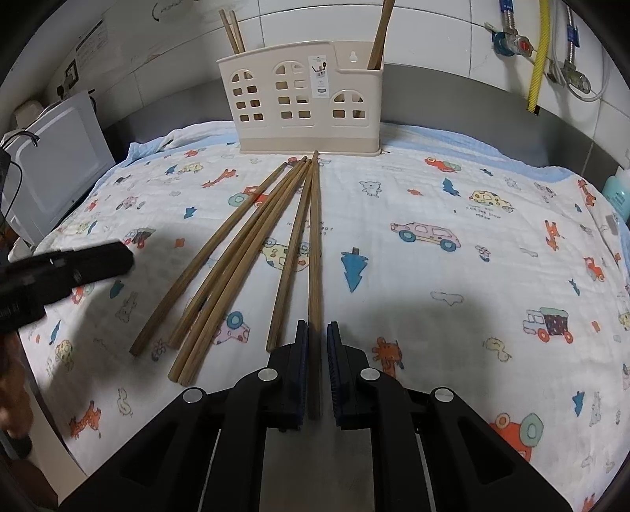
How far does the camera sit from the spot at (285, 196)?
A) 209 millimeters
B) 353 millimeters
A)
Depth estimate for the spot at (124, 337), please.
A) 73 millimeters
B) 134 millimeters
B)
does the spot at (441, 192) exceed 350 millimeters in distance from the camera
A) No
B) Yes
A)
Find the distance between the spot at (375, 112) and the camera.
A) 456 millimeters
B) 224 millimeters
B)
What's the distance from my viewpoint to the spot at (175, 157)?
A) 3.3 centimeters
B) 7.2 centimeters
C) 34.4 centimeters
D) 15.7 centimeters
C)
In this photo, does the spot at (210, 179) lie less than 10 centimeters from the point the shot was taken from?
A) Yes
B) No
B)
